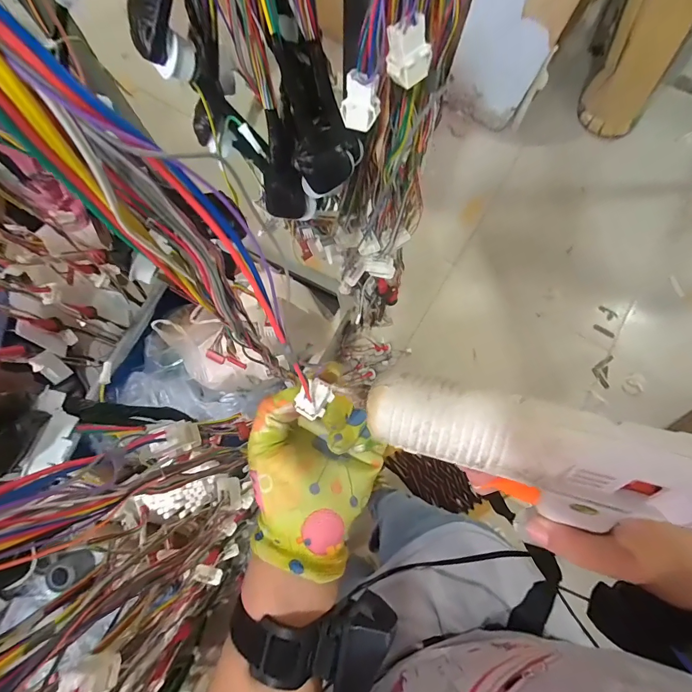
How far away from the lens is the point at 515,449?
16.4 cm

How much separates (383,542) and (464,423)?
1.788 ft

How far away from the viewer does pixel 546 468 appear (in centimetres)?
16.2

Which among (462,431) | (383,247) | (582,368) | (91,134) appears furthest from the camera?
(582,368)

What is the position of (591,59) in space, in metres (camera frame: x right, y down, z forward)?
(0.972, -1.129, 1.450)

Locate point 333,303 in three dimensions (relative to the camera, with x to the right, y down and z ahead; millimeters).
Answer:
(-32, -106, 914)

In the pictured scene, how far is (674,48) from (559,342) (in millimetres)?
888

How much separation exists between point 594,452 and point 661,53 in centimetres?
150.8

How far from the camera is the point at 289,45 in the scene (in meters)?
0.271

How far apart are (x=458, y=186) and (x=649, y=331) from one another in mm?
1093

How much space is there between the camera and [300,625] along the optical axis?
22.3 cm

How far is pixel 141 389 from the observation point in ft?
2.904

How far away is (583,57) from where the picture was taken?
1443 mm

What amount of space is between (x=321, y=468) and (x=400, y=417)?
0.289 feet

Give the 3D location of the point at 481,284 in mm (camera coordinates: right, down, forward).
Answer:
(478, -214, 1279)

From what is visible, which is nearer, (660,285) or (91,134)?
(91,134)

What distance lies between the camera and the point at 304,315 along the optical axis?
0.777m

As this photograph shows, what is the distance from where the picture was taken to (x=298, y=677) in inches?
8.67

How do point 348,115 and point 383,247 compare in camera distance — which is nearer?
point 348,115

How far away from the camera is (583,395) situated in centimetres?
121.0

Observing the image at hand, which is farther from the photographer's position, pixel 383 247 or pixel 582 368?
pixel 582 368

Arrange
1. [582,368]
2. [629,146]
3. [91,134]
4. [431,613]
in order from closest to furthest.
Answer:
[91,134] → [431,613] → [582,368] → [629,146]

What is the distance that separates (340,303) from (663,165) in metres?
1.337
